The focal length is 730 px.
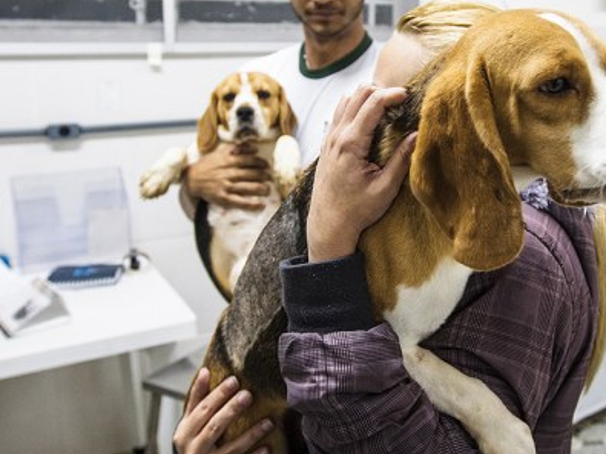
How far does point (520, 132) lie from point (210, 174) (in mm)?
1314

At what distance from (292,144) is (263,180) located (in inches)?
6.0

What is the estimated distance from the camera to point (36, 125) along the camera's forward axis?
2.76 m

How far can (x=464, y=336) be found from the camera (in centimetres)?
95

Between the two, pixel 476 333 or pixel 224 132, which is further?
pixel 224 132

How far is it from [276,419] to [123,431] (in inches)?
85.0

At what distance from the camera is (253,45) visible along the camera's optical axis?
10.4 ft

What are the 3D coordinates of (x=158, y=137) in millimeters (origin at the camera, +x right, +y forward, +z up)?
(-597, 2989, 372)

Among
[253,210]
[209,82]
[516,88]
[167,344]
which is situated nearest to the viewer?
[516,88]

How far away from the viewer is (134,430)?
3.11m

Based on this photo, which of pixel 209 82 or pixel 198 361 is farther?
pixel 209 82

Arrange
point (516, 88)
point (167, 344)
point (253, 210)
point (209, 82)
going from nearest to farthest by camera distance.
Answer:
point (516, 88)
point (253, 210)
point (167, 344)
point (209, 82)

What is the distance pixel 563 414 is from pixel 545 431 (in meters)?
0.04

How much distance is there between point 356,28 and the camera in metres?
1.96

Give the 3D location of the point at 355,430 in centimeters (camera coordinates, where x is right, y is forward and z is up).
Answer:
(6, 87, -24)

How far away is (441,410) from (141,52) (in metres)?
2.34

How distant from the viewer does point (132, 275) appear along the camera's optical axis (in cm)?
268

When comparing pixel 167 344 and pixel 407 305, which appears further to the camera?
pixel 167 344

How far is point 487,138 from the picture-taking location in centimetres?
75

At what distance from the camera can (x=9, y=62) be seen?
2694 millimetres

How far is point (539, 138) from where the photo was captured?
0.78 meters

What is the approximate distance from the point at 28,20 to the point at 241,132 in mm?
1354

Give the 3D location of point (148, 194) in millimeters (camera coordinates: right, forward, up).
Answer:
(-433, 2021, 92)
